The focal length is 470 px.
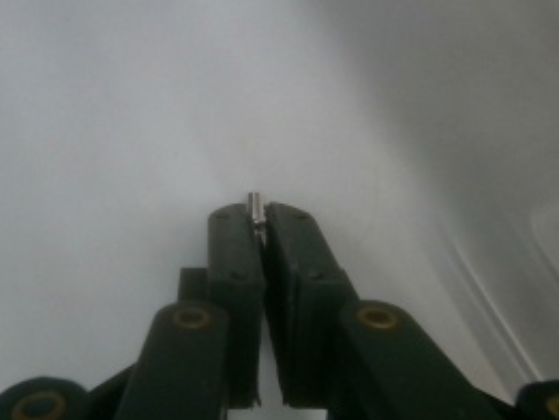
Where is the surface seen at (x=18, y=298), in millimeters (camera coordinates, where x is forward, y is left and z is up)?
(106, 64, -22)

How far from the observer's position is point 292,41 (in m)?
0.13

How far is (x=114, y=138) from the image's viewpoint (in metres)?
0.12

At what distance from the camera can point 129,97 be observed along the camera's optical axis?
0.12m

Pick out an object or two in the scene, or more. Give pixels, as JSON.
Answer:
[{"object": "small metal screw", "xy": [255, 211]}]

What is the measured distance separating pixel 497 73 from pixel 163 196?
9.5cm

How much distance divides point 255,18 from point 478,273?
8.8 cm

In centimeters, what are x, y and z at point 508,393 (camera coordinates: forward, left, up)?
(11.2, -5.1, -4.1)

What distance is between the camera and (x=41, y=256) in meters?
0.11

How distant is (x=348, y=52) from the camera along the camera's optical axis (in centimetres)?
13.1

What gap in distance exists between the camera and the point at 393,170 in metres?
0.12

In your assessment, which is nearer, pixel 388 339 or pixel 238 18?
pixel 388 339

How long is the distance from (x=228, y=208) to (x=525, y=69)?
0.290 ft

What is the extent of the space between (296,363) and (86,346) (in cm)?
5.8

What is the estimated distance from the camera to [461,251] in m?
0.12

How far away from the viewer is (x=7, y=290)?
0.349 ft

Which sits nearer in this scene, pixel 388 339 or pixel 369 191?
pixel 388 339
